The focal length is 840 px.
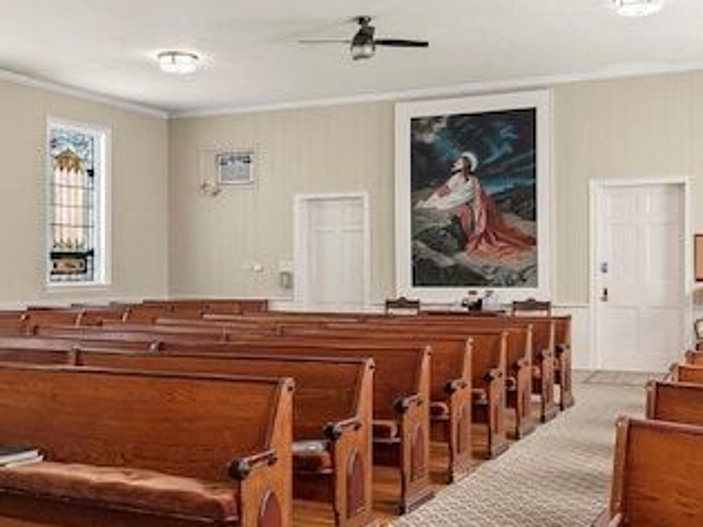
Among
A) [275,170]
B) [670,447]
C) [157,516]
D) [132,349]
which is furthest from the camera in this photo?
[275,170]

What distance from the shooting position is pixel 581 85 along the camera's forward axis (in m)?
9.98

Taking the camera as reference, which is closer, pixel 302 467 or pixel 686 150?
pixel 302 467

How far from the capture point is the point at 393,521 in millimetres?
4050

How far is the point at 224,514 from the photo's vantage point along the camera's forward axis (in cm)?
290

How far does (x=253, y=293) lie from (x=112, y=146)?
2755 millimetres

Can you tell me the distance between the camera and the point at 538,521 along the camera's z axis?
4.08 meters

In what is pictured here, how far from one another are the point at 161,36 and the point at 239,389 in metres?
5.86

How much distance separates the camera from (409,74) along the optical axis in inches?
391

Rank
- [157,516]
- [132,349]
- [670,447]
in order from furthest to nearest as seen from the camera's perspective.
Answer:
[132,349] → [157,516] → [670,447]

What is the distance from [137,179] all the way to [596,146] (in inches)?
240

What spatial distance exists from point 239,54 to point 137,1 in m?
1.94

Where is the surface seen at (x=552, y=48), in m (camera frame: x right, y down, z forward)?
(2.09, -2.24, 8.80)

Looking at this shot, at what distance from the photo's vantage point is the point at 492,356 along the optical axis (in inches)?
220

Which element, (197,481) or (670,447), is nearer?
(670,447)

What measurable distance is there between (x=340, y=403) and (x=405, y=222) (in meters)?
7.02

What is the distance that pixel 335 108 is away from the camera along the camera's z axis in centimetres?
1130

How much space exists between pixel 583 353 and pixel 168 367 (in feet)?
22.3

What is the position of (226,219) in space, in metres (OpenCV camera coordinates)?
(-1.78, -0.61, 11.94)

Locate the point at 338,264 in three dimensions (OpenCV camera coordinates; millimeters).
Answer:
(-187, 20, 11445)

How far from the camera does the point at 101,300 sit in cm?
1086

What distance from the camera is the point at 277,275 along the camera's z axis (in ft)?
38.3

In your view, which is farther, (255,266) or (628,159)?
(255,266)
